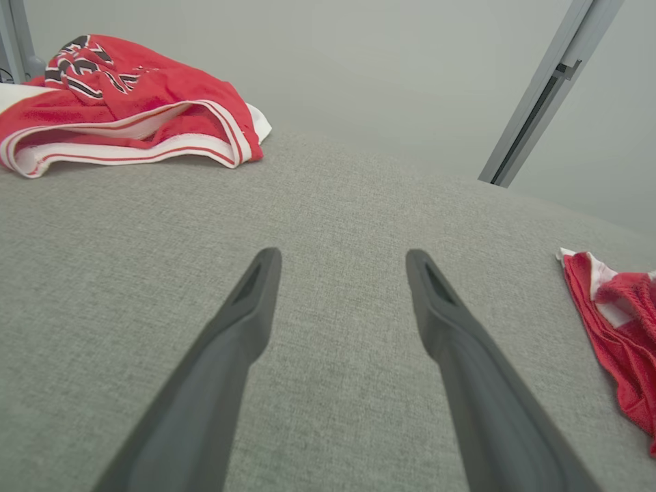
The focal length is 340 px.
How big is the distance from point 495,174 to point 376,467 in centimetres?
67.5

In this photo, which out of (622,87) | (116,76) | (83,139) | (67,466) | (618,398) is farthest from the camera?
(622,87)

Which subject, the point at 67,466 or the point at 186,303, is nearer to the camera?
the point at 67,466

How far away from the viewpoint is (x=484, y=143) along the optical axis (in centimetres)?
62.6

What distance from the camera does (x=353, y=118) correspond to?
65.3 cm

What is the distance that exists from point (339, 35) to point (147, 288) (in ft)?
1.84

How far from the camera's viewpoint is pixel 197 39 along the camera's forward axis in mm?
623

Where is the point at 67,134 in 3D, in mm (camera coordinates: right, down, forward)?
(-196, -84, 258)

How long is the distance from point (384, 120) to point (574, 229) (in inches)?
16.38

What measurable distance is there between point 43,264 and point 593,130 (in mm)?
791

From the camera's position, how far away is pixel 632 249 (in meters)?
0.32

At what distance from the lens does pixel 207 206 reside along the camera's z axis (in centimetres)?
23.9

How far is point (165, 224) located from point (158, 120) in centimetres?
11.6

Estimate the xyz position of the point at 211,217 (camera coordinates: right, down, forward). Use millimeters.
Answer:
(-78, -19, 230)

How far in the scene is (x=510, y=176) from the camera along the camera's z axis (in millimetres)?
665

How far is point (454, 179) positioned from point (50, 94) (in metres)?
0.38

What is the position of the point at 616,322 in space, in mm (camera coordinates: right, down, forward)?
(192, 52, 205)

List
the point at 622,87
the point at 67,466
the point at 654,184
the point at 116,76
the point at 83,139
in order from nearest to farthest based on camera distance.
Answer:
the point at 67,466 < the point at 83,139 < the point at 116,76 < the point at 622,87 < the point at 654,184

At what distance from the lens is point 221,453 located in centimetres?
6.5

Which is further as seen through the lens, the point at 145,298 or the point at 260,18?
the point at 260,18

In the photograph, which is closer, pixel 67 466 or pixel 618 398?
pixel 67 466

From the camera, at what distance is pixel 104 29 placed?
646 mm

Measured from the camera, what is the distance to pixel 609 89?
1.730 ft
